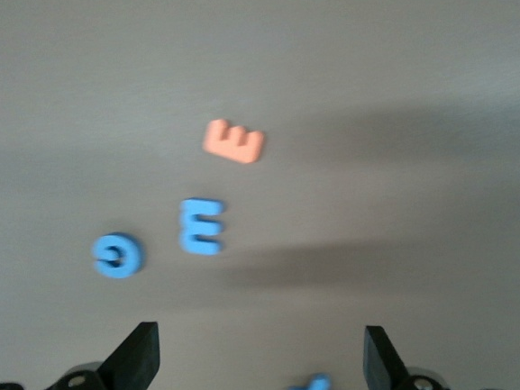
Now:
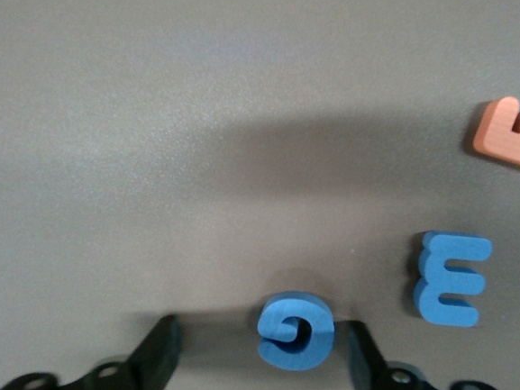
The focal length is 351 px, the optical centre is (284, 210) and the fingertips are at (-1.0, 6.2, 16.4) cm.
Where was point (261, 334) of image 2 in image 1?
[93, 256]
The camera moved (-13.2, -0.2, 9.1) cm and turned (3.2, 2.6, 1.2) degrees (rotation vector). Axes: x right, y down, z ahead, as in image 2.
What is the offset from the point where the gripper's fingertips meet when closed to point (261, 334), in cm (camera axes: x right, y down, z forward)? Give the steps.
Match in image 1: (93, 256)
Lens distortion: small
With the camera's turn undone = (93, 256) rotated by (-3.2, -2.6, -1.2) degrees = (71, 282)
Parallax in x = 71 - 261 = -190 px
Pixels from centre = 71 - 284 = -213 px
Depth = (focal length · move right - pixels from centre · move ahead) / parallax = (351 · (-13.2) - (-213) · 9.1) / (-190) = (-4633.2 - (-1938.3)) / (-190) = -2694.9 / (-190) = 14.2 cm
Right of the camera = (x - centre x) · depth / focal length = (261 - 284) · 14.2 / 351 = -0.9 cm
Down from the camera = (y - centre y) · depth / focal length = (334 - 210) · 14.2 / 351 = 5.0 cm
Offset = (right, down, depth) - fingertips = (-0.9, 5.0, 14.2) - (-1.0, 6.2, 16.4) = (0.1, -1.2, -2.2) cm
Between the fingers? maybe
